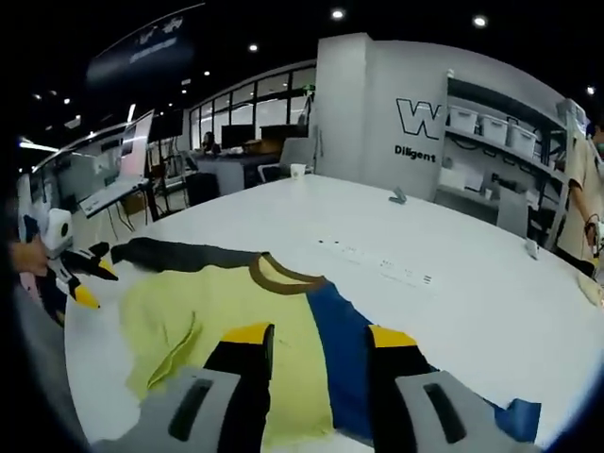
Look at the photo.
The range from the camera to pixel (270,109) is 3.50 m.
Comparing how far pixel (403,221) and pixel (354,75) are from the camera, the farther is pixel (354,75).
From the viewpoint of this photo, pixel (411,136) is 2.02 m away.
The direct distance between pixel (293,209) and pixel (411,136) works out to 2.22 m.
